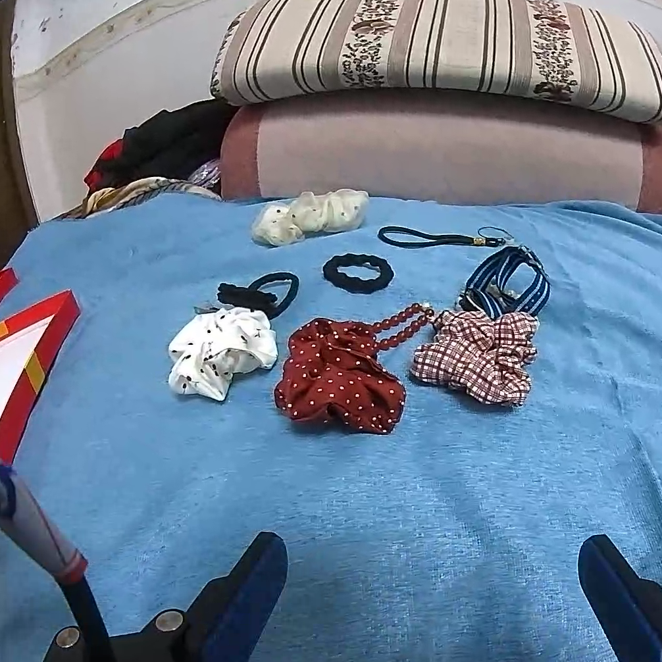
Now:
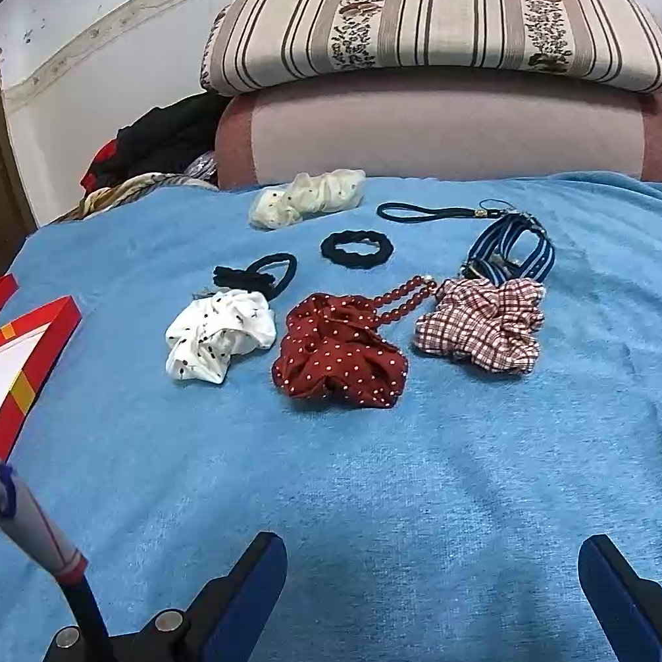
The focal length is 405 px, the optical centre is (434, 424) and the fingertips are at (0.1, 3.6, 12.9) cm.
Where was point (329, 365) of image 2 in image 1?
[332, 393]
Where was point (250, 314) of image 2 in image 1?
[253, 333]
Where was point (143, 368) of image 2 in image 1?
[143, 379]
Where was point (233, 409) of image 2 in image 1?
[234, 427]
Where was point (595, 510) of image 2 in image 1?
[577, 538]
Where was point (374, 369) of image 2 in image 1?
[374, 397]
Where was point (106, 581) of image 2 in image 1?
[106, 588]
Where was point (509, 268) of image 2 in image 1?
[505, 300]
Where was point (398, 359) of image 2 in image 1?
[397, 389]
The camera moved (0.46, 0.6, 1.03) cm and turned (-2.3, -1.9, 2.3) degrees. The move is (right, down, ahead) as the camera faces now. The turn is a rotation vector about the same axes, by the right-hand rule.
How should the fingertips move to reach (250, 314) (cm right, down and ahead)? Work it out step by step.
Match in image 1: (253, 333)
Lens distortion: too large to triangulate
Depth ≈ 23.8 cm
Right of the camera ≈ -12.0 cm
Down from the camera ≈ -7.2 cm
Offset = (right, down, depth) - fingertips = (-12.0, -7.2, 23.8) - (0.1, 3.6, 12.9) = (-12.1, -10.8, 10.9) cm
Would closing now pinch that exact spot? no
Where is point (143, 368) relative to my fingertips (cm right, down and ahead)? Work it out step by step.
Match in image 1: (143, 379)
Lens distortion: too large to triangulate
Depth ≈ 24.0 cm
Right of the camera ≈ -21.5 cm
Down from the camera ≈ -4.1 cm
Offset = (right, down, depth) - fingertips = (-21.5, -4.1, 24.0) - (0.1, 3.6, 12.9) = (-21.6, -7.7, 11.1) cm
Would closing now pinch that exact spot? no
